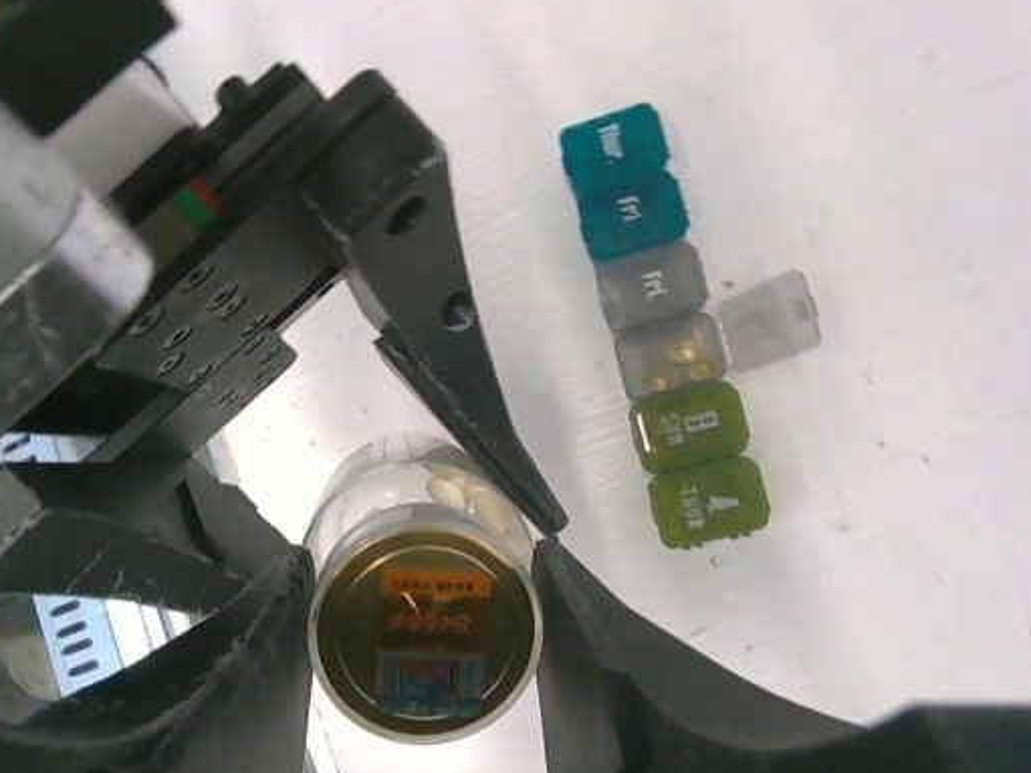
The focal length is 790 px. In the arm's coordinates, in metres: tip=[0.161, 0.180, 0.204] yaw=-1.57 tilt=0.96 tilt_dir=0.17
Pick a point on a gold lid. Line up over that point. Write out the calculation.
Gold lid: at (424, 624)
Where the gripper would land: (427, 556)
Offset right in the image ≈ 0.004 m
Offset up in the image ≈ -0.010 m
Image right, in the arm's axes = (cos(yaw), sin(yaw)) = (cos(-1.57), sin(-1.57)) = (0.001, -1.000)
Image up, in the arm's axes = (-sin(yaw), cos(yaw)) = (1.000, 0.001)
Move = offset right × image right + offset up × image up = 0.004 × (0.001, -1.000) + (-0.010) × (1.000, 0.001) = (-0.010, -0.004) m
Goal = tip + move = (0.161, 0.180) + (-0.010, -0.004) = (0.151, 0.176) m
Length of the move = √((-0.010)² + (-0.004)²) = 0.011 m
Lined up before the move (within 0.02 m)? 0.011 < 0.02, so yes
